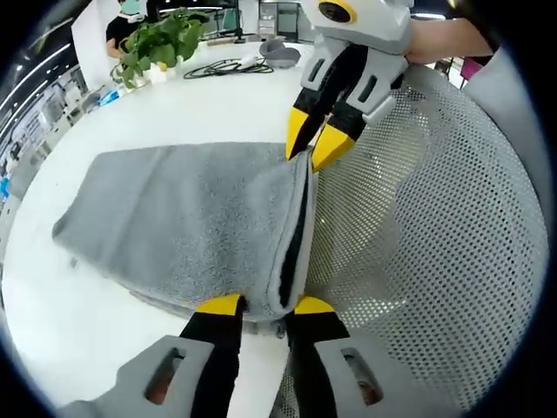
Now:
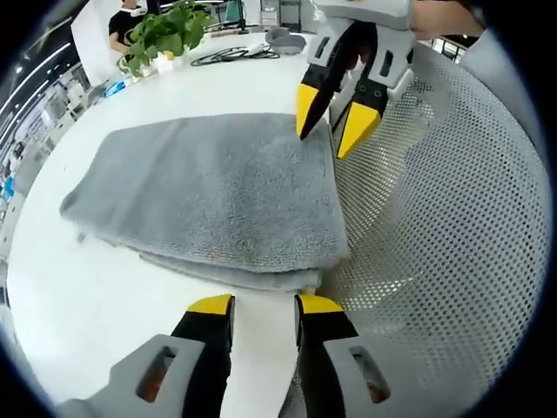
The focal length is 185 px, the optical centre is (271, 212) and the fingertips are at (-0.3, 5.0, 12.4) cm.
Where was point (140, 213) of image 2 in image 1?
[127, 250]
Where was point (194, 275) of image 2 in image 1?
[181, 315]
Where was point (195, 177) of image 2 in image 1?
[179, 217]
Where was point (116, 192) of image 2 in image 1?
[104, 222]
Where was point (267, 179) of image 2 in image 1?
[249, 224]
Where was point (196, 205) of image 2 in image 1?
[179, 249]
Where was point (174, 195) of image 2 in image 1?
[159, 234]
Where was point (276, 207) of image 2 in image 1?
[255, 256]
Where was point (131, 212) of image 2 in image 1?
[119, 247]
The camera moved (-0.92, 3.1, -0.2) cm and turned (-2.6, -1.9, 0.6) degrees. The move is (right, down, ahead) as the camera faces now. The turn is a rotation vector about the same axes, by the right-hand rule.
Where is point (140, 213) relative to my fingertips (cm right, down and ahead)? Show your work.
Match in image 1: (127, 250)
Lens distortion: too large to triangulate
Depth ≈ 14.0 cm
Right of the camera ≈ -12.1 cm
Down from the camera ≈ 0.1 cm
From the fingertips = (right, down, depth) − fingertips = (-12.1, 0.1, 14.0) − (-0.3, 5.0, 12.4) = (-11.8, -4.9, 1.6) cm
Would the fingertips close on that exact spot? no
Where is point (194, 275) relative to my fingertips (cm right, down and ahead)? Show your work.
Match in image 1: (181, 315)
Lens distortion: too large to triangulate
Depth ≈ 13.2 cm
Right of the camera ≈ -6.1 cm
Down from the camera ≈ 5.0 cm
From the fingertips = (right, down, depth) − fingertips = (-6.1, 5.0, 13.2) − (-0.3, 5.0, 12.4) = (-5.8, 0.0, 0.8) cm
Would the fingertips close on that exact spot? no
